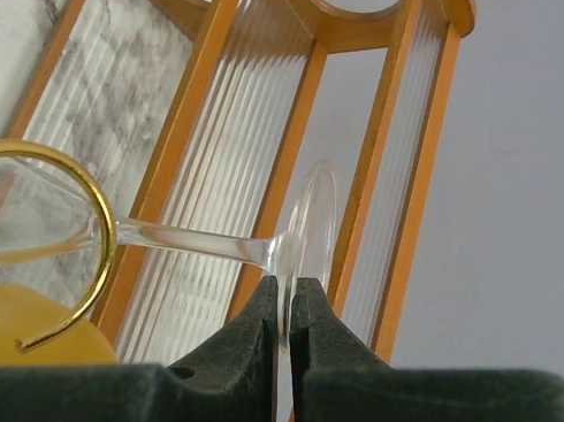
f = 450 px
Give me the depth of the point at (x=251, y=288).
396 mm.
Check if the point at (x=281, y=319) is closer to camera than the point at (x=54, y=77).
Yes.
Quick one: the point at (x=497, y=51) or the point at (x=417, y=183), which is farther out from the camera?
The point at (x=497, y=51).
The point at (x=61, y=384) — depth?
34 mm.
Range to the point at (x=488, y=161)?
469 mm.
